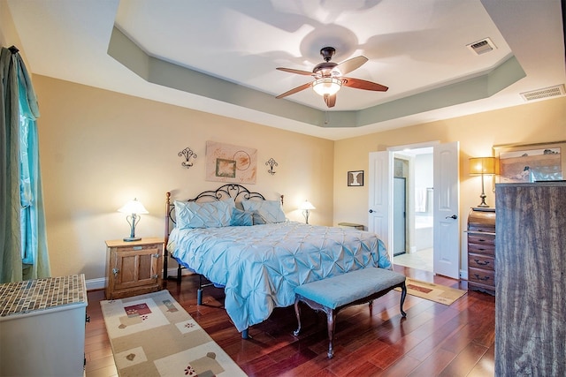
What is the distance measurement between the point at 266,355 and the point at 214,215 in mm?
2286

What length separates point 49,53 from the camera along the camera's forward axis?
271 cm

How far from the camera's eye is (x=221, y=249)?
2.70 metres

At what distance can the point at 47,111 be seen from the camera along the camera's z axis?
3242mm

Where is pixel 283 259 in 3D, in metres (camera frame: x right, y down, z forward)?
(0.00, 0.65, 2.45)

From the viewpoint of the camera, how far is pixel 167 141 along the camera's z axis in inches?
161

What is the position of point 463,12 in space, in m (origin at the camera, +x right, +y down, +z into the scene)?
(1.60, -1.56, 2.37)

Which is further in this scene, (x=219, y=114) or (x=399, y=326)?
(x=219, y=114)

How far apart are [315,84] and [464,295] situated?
3356 millimetres

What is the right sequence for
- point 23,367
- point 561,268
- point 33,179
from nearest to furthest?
1. point 561,268
2. point 23,367
3. point 33,179

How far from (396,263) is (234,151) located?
12.7ft

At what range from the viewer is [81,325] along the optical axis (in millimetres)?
1362

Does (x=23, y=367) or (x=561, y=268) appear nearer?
(x=561, y=268)

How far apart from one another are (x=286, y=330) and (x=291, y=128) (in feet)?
12.7

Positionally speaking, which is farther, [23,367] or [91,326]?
[91,326]

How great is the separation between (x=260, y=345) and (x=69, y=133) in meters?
3.38

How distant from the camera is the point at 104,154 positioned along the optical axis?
11.8 ft

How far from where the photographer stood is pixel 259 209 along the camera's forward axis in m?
4.60

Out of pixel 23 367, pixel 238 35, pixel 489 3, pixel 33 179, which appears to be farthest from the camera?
pixel 238 35

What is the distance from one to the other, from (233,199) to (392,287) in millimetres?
2962

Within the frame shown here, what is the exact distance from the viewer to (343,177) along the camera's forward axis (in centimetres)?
627

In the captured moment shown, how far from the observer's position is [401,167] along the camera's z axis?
643 cm

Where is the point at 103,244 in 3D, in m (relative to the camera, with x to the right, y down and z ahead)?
(-2.40, 0.75, 3.58)
